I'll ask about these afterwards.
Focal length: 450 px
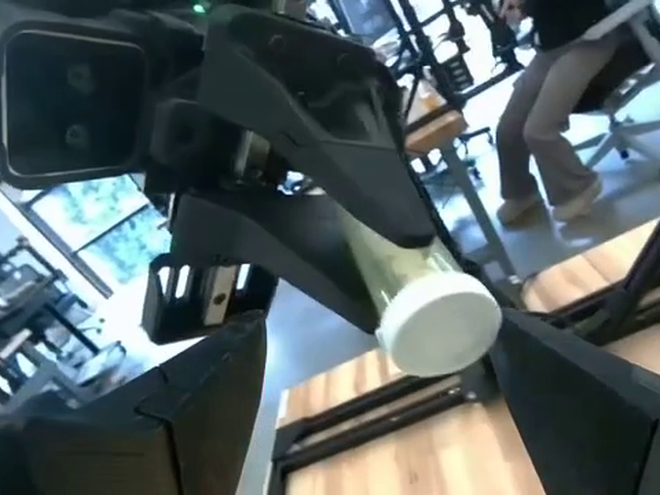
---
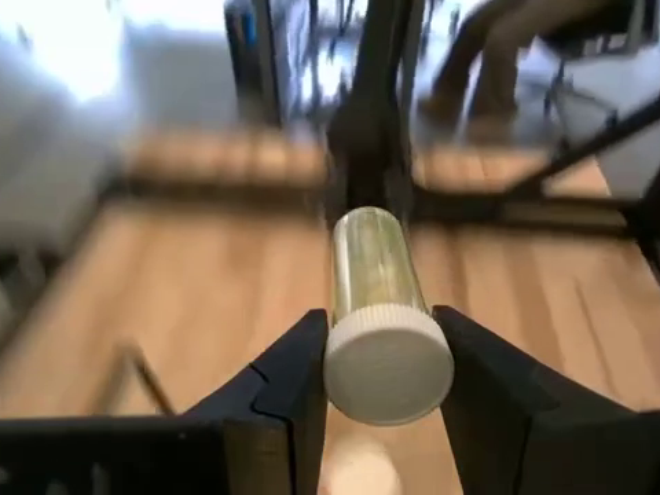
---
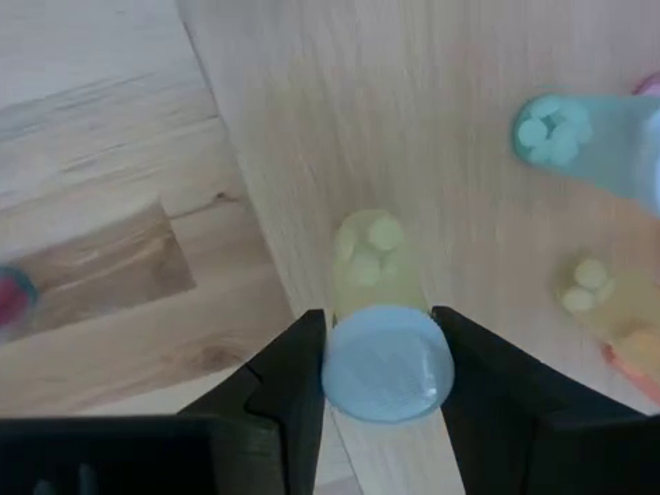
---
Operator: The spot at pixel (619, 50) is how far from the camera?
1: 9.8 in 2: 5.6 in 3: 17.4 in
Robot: 2
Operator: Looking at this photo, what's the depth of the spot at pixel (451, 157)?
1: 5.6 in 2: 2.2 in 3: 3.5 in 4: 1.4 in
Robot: 1
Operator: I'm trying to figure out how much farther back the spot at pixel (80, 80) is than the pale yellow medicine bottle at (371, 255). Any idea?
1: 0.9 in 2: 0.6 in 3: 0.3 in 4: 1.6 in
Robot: 4
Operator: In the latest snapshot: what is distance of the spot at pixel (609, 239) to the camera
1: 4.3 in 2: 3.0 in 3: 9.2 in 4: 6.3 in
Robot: 4
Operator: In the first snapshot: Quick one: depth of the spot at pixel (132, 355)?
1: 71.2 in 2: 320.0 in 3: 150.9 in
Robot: 3
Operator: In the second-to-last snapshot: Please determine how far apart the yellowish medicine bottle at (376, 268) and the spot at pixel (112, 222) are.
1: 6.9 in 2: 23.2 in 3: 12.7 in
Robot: 2
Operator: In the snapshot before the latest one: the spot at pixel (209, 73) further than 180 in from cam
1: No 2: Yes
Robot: 1
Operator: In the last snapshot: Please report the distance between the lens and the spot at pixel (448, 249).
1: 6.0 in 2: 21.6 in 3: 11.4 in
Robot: 1
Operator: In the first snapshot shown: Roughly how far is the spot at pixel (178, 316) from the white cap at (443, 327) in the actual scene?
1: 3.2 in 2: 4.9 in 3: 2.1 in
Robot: 2
